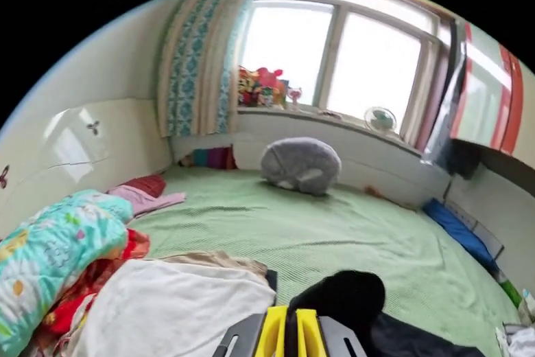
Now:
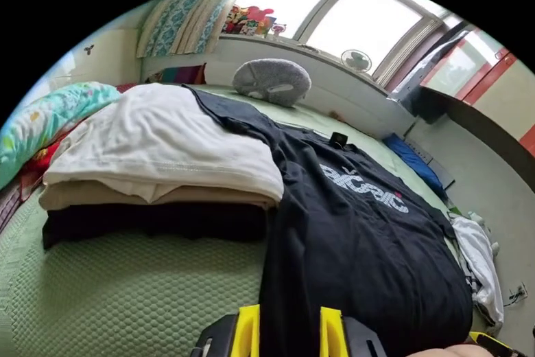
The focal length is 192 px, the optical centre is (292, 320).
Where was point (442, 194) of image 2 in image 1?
[492, 266]
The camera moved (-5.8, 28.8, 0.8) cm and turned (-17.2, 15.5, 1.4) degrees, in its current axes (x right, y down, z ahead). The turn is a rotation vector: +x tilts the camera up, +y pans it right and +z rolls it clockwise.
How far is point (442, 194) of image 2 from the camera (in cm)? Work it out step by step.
In image 1: (492, 266)
Lens distortion: too large to triangulate
Depth ≈ 98.6 cm
